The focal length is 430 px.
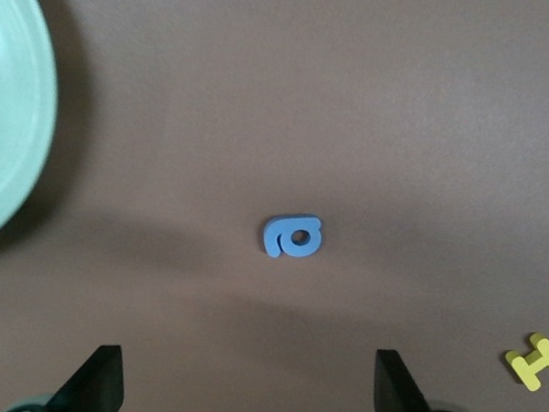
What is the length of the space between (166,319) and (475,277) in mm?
197

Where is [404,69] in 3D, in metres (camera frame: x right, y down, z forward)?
(0.073, -0.077, 0.240)

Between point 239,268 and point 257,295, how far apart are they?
2.1cm

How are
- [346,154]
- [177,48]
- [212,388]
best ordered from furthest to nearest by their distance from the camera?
[212,388], [346,154], [177,48]

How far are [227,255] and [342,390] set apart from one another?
0.402ft

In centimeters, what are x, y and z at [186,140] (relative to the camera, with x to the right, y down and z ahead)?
(-4.9, -3.6, 23.8)

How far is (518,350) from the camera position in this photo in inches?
11.37

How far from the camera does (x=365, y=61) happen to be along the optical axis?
23.7cm

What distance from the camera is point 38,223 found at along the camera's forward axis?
9.49 inches

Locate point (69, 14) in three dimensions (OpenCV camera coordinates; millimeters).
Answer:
(-106, -98, 219)

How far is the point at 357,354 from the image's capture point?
278mm

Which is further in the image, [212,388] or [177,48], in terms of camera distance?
[212,388]

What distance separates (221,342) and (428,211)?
0.15 meters

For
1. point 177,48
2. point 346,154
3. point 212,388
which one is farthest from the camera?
point 212,388

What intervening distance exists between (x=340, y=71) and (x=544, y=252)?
0.18m

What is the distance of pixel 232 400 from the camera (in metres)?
0.28

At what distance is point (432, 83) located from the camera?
243 mm

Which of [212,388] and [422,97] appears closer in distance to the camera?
[422,97]

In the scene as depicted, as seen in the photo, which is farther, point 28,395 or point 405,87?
point 28,395

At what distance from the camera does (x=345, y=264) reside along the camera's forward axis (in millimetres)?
263

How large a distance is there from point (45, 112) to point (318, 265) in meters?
0.17

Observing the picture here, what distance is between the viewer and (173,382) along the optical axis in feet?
0.89

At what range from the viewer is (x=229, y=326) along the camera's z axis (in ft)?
0.87
